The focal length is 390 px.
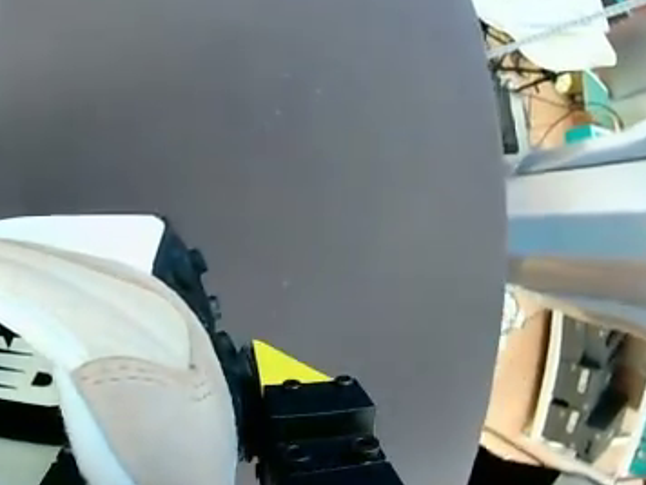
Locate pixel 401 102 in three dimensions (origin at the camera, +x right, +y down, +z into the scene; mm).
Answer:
(77, -124, 333)

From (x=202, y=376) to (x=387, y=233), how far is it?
0.892 ft

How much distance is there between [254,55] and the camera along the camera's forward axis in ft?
0.899

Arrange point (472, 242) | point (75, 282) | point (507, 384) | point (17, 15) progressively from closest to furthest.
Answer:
point (75, 282), point (17, 15), point (472, 242), point (507, 384)

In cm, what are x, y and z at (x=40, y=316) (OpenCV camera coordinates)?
(-5.1, 1.6, 5.7)

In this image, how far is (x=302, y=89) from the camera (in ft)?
0.957

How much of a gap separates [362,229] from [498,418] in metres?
1.768

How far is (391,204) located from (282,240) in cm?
10.3

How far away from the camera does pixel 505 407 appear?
160.8cm

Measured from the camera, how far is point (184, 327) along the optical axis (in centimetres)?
7.9

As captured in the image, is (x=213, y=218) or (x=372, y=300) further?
(x=372, y=300)

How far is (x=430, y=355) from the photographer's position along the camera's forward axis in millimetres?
365

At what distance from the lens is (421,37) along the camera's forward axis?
342 mm

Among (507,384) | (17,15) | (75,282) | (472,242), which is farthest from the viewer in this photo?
(507,384)

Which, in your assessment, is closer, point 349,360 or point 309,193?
point 309,193

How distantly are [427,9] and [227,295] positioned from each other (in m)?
0.345

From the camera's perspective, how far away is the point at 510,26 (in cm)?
101.9

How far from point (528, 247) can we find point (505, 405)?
133.5 centimetres

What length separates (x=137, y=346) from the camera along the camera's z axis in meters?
0.066

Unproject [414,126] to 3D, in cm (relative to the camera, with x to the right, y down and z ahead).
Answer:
(8.9, -10.3, 33.9)

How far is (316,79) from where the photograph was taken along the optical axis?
0.973 ft

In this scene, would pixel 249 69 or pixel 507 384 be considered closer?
pixel 249 69

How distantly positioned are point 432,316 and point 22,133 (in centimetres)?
38.6
